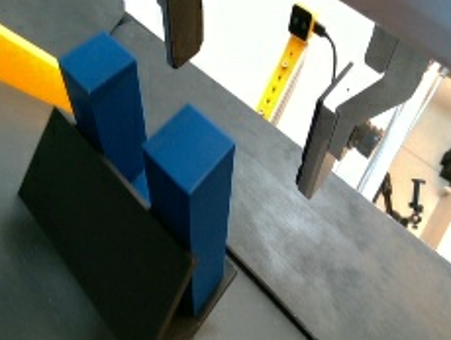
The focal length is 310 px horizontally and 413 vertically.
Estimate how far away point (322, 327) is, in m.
0.341
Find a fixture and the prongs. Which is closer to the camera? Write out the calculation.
Fixture: pixel (85, 250), depth ≈ 16.8 cm
Prongs: pixel (193, 191), depth ≈ 12.6 cm
Compare the depths: 12.6 < 16.8
Closer: prongs
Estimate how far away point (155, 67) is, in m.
0.568
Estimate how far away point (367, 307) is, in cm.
35.9
